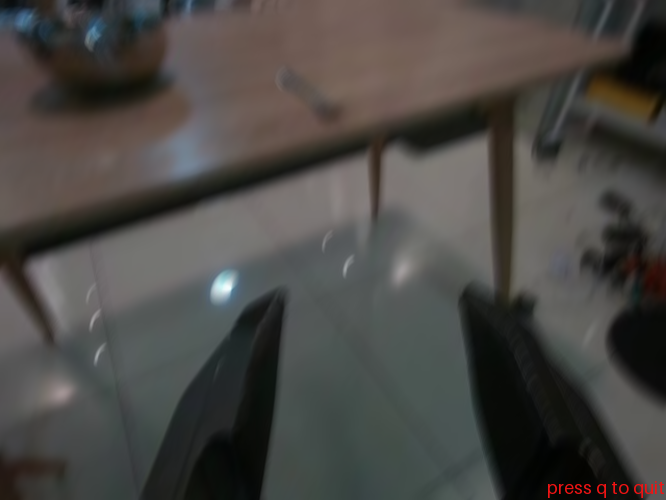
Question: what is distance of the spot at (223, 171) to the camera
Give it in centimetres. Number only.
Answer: 37

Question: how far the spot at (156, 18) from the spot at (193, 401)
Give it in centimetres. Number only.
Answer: 59

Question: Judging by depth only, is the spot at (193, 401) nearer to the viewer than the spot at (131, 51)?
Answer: Yes.

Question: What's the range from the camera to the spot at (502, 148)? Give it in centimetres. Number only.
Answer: 79

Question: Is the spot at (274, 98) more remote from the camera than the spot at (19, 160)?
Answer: Yes.

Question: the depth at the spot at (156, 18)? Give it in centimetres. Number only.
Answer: 53

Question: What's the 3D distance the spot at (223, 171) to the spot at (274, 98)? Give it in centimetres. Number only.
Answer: 14

